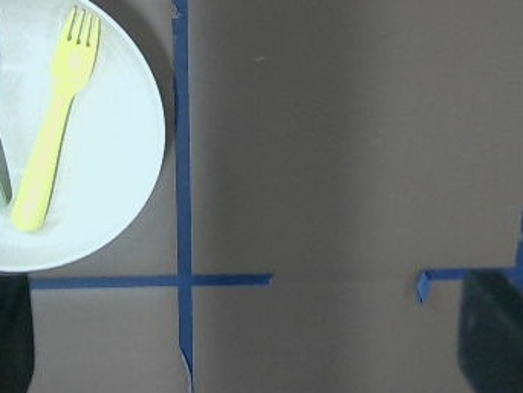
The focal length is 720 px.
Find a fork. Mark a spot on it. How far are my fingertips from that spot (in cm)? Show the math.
Where the fingertips would meet: at (244, 288), depth ≈ 15.9 cm
Fork: at (74, 63), depth ≈ 44.8 cm
Forward = object depth - fingertip depth = 44.8 - 15.9 = 28.9 cm
Right of the fingertips ≈ -8.6 cm
Down from the fingertips ≈ -7.1 cm
Distance = √(forward² + right² + down²) = √(28.9² + (-8.6)² + (-7.1)²) = 31.0 cm
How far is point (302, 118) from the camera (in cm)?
47.0
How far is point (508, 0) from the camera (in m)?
0.45
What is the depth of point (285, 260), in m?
0.50
